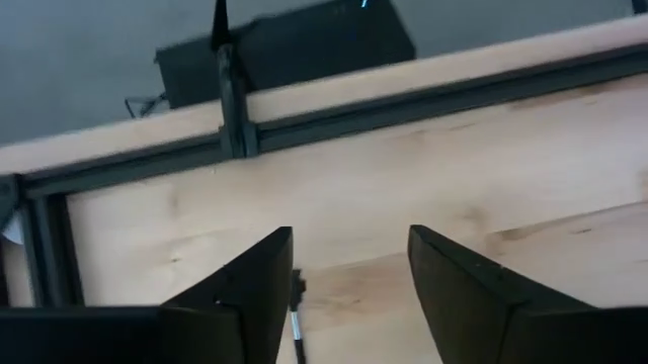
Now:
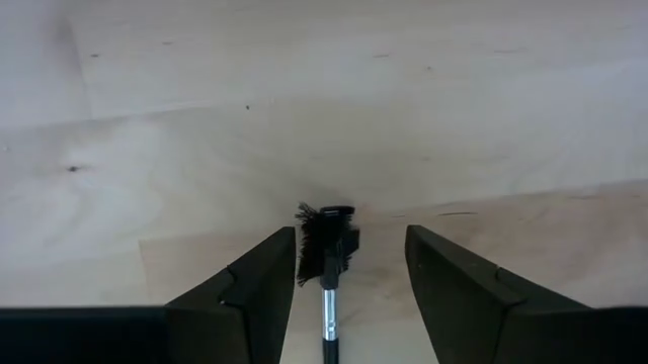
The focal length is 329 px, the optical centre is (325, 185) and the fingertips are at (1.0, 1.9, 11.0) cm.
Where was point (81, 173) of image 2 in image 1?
[178, 262]
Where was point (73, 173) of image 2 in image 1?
[174, 263]
